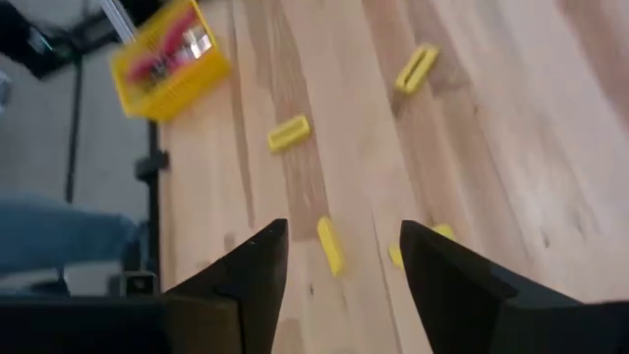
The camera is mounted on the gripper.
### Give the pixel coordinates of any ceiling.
I don't see any ceiling in this image.

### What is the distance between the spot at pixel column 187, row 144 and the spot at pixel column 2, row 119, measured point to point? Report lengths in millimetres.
1876 mm

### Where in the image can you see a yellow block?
column 329, row 245

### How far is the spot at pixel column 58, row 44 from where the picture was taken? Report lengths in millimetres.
574 mm

